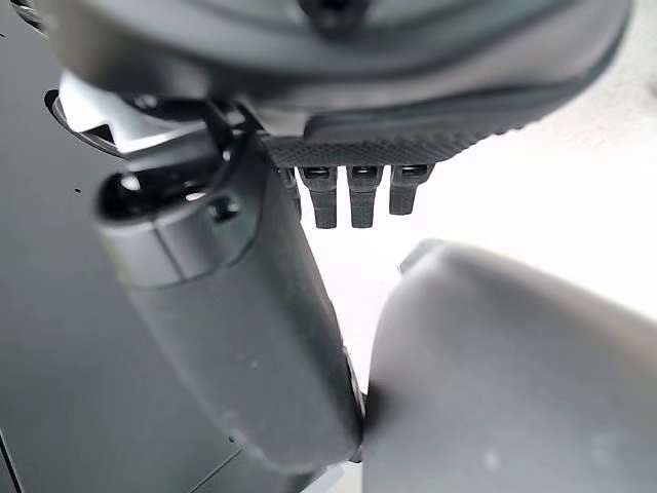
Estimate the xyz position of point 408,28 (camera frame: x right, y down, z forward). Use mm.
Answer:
(11, -31, 43)

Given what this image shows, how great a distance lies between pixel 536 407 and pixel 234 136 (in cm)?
11.0

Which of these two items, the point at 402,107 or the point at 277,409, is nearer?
the point at 402,107

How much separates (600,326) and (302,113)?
142 millimetres

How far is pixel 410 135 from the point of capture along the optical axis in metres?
0.068

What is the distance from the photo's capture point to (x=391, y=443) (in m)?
0.095

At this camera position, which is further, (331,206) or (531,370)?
(331,206)

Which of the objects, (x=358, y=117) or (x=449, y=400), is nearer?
(x=358, y=117)

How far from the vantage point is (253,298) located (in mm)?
61

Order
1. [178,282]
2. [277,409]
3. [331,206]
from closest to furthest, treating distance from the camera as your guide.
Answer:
[178,282], [277,409], [331,206]

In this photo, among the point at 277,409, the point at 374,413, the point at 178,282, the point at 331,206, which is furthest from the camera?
the point at 331,206

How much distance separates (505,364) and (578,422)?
0.026 metres

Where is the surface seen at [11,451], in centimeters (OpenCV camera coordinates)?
(-27.5, 17.1, 26.4)

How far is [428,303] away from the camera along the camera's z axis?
138 millimetres

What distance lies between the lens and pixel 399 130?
6.5 cm

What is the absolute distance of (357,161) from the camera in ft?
0.319

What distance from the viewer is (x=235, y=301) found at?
6.0 cm

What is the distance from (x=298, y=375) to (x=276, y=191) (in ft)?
0.142

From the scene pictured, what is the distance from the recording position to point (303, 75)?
1.90 inches

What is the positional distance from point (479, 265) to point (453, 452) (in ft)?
0.307

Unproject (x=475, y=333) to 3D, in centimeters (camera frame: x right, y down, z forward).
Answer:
(5.9, 3.1, 12.4)

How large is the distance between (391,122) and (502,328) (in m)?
0.102

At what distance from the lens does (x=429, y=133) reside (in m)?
0.066
